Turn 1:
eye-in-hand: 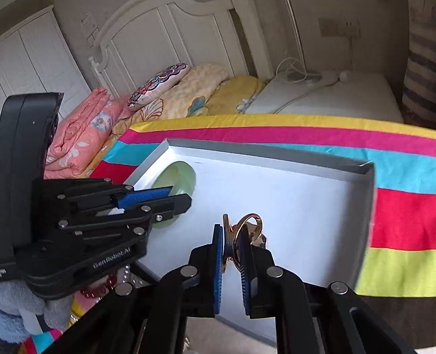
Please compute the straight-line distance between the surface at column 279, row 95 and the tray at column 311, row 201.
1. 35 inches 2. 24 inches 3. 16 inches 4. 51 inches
2. 24 inches

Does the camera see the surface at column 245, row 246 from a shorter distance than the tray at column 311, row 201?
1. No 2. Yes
2. Yes

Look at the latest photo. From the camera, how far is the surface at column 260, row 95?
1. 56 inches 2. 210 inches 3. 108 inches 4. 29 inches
4. 29 inches

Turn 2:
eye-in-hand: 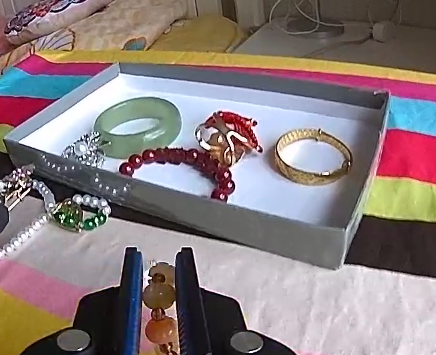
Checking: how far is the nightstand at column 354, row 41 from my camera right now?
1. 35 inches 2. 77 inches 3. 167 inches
1. 35 inches

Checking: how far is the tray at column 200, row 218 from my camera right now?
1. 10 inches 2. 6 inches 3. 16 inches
1. 10 inches

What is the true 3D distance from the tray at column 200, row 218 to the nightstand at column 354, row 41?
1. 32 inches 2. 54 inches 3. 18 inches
1. 32 inches

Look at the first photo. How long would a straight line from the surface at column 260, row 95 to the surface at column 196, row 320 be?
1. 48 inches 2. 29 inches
2. 29 inches

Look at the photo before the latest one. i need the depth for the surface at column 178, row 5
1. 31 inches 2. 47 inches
1. 31 inches

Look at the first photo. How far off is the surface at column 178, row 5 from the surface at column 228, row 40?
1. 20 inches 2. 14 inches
2. 14 inches

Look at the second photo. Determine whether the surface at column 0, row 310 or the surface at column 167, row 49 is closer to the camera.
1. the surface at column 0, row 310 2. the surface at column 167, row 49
1. the surface at column 0, row 310

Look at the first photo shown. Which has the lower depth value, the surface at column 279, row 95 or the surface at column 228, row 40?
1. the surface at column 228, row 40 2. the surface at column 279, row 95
2. the surface at column 279, row 95

